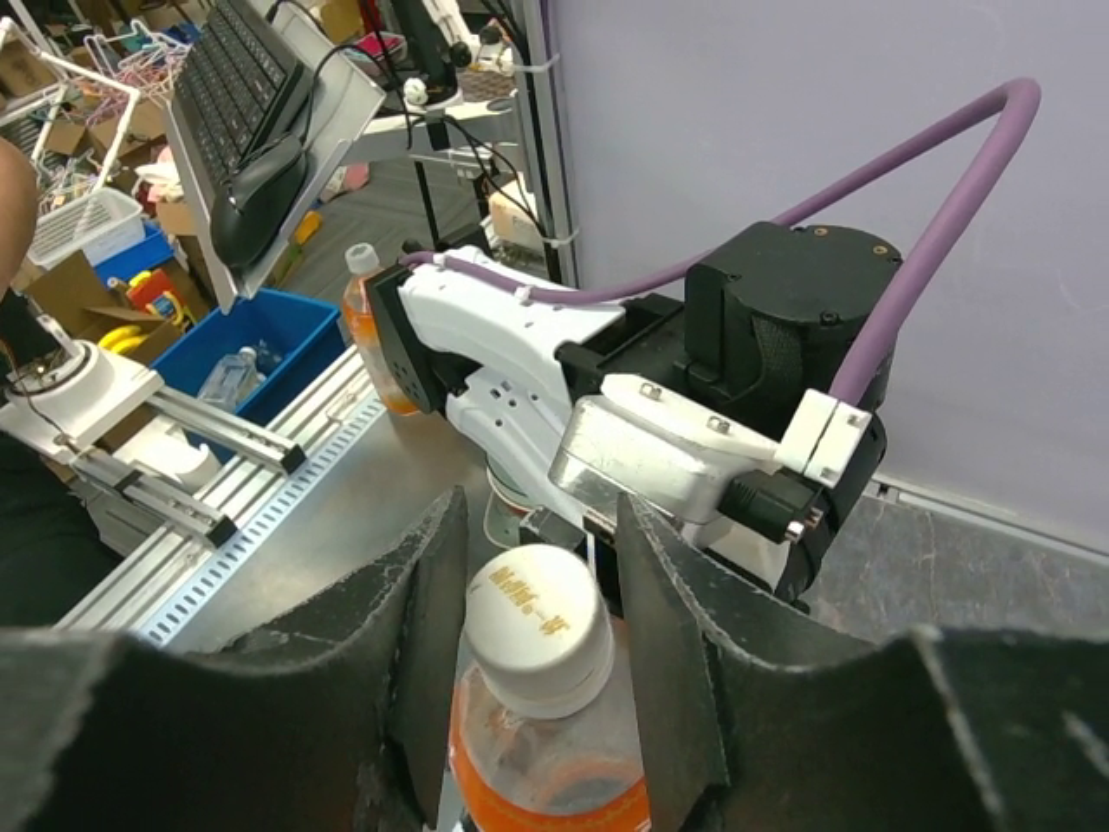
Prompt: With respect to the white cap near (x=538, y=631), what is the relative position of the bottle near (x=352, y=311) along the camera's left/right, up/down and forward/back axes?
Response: 208mm left, 155mm up and 581mm forward.

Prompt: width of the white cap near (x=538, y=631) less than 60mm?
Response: Yes.

